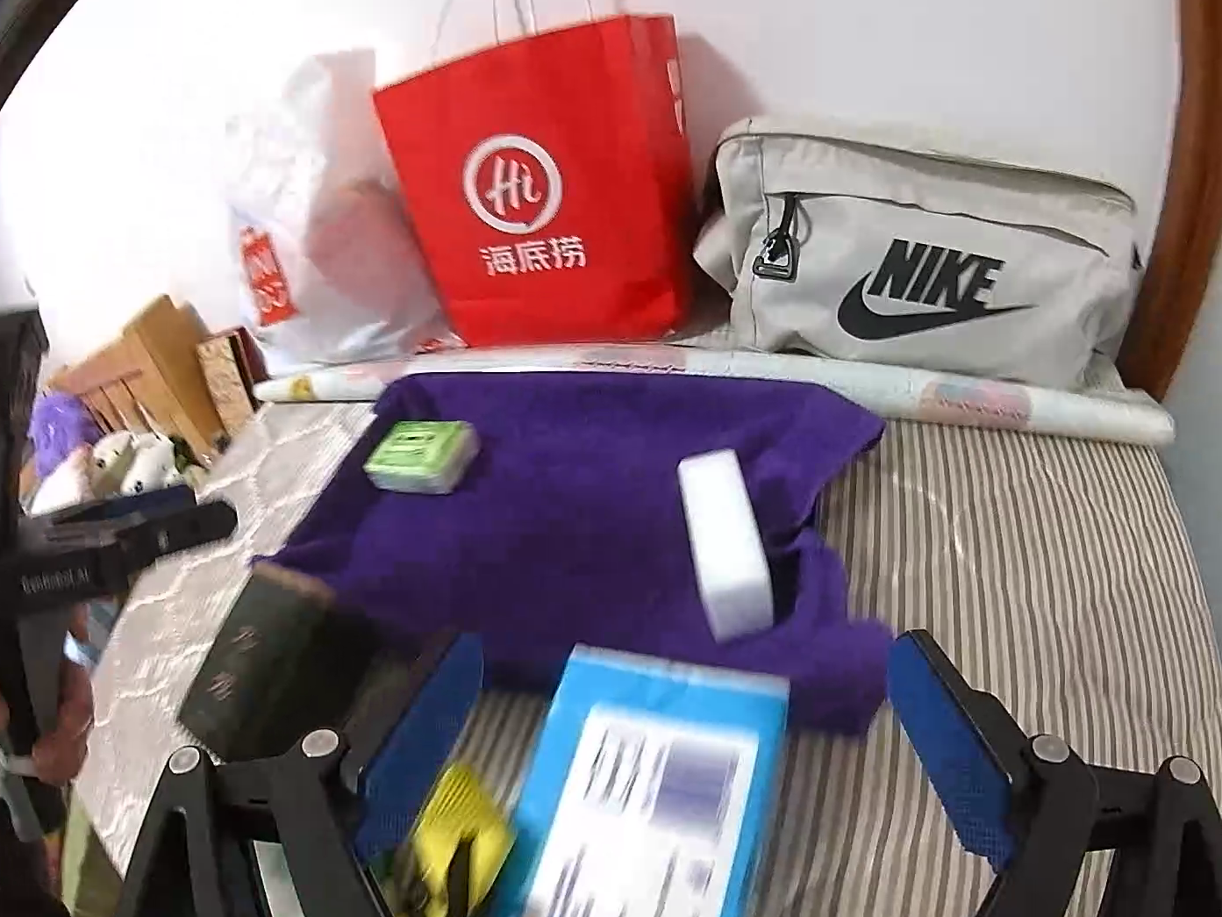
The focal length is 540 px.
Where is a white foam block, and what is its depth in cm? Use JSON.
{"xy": [730, 562], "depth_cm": 23.4}
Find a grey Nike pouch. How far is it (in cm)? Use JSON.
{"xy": [852, 241], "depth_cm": 32.7}
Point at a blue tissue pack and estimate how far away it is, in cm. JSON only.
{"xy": [623, 887], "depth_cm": 14.2}
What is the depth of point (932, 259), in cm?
31.3
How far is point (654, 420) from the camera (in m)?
0.36
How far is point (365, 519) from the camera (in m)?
0.34
